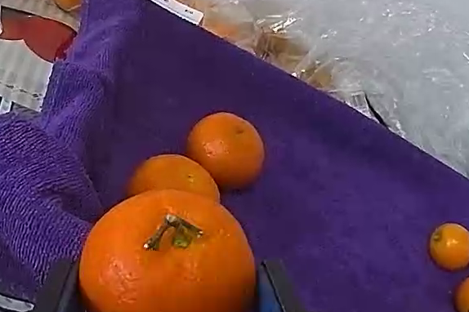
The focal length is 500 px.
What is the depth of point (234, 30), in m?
0.366
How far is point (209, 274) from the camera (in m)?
0.102
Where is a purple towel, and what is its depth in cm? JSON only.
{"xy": [307, 167], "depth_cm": 32.2}
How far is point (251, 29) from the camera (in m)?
0.384
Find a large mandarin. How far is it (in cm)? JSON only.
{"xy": [168, 273], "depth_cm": 10.0}
